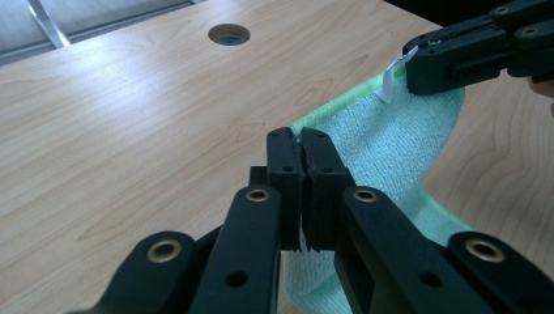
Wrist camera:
camera-to-spot at <191, 226> distance: 18 cm
Distance (the towel near <386, 131>, the spot at <380, 94>): 2 cm
the spot at <96, 161> distance from viewpoint: 21 cm
the towel near <386, 131>/the spot at <186, 228> closer to camera: the towel near <386, 131>
the spot at <380, 94> depth estimate: 13 cm
depth at the spot at <412, 172>: 13 cm
the spot at <42, 90> distance from lens: 25 cm
